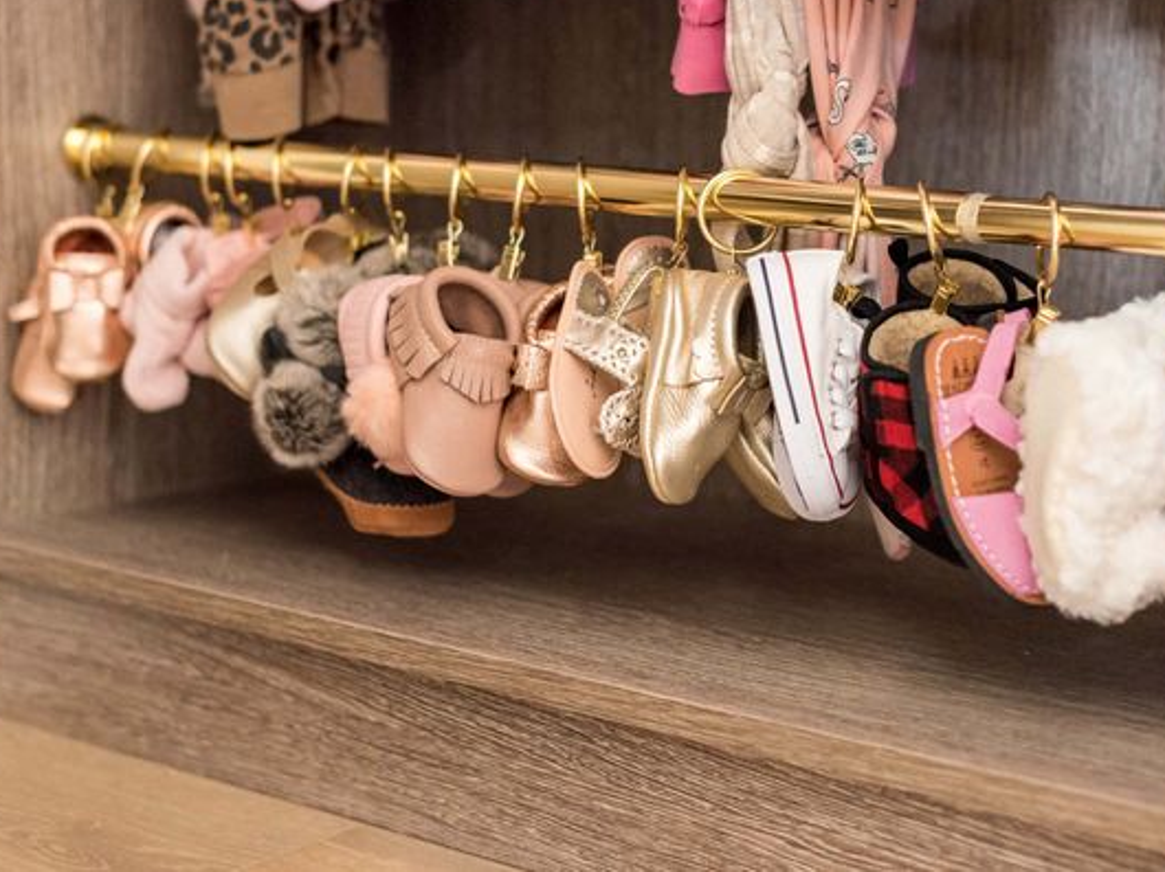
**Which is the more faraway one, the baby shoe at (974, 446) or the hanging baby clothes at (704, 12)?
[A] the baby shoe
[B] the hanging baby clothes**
[B]

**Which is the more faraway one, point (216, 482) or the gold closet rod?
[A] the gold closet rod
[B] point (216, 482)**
[B]

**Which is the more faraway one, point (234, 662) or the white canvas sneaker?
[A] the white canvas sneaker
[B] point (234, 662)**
[B]

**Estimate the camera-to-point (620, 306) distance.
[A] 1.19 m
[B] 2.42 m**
[A]

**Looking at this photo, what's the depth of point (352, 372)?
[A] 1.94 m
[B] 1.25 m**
[B]

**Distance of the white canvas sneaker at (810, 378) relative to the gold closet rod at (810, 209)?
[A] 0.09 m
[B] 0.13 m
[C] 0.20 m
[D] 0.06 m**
[A]

